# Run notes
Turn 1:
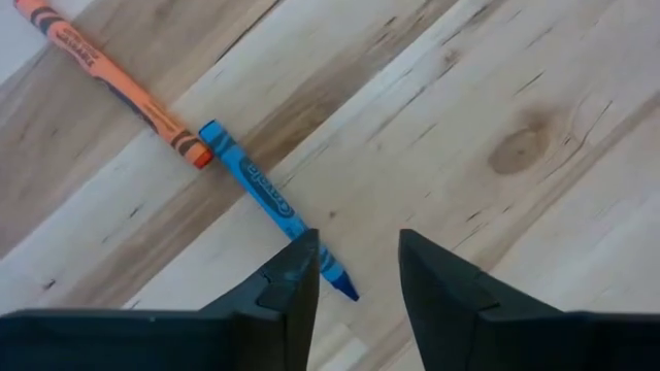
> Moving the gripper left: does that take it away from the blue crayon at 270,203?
Nope
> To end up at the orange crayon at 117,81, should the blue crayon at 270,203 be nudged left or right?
Left
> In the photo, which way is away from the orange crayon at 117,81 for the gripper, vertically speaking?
Down
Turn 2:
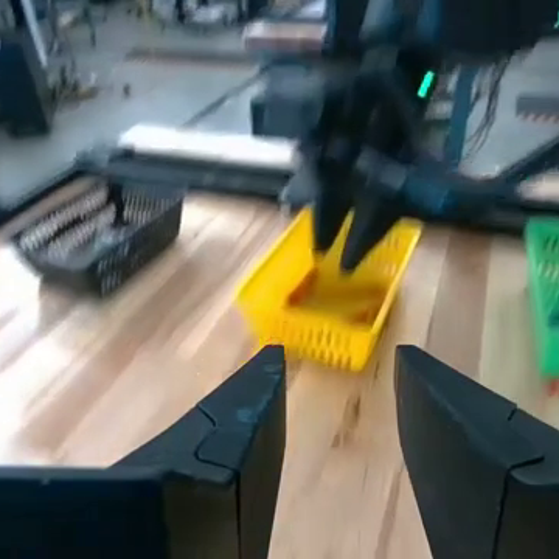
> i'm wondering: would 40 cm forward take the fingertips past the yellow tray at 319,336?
Yep
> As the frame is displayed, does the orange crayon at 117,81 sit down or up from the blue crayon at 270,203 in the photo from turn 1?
Up
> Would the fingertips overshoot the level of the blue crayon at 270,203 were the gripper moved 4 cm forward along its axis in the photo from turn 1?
Yep
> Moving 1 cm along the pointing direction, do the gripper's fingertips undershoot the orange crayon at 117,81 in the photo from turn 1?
Yep
